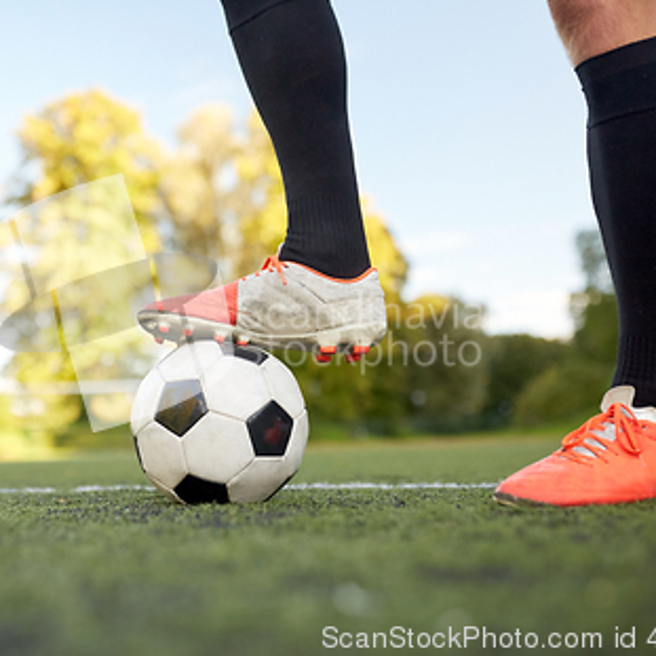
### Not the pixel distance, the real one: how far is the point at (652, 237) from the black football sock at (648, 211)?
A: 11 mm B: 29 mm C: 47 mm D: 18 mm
B

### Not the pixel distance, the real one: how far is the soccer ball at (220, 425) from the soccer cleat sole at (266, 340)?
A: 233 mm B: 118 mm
B

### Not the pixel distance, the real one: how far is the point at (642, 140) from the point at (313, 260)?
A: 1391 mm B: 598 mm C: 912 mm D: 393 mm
D

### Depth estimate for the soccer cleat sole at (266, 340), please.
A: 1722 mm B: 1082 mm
B

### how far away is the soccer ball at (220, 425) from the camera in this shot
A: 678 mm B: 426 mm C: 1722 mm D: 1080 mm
D

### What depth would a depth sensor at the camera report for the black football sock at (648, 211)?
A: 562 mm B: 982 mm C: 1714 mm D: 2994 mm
B

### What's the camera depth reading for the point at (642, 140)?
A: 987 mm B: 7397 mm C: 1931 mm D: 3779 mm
A

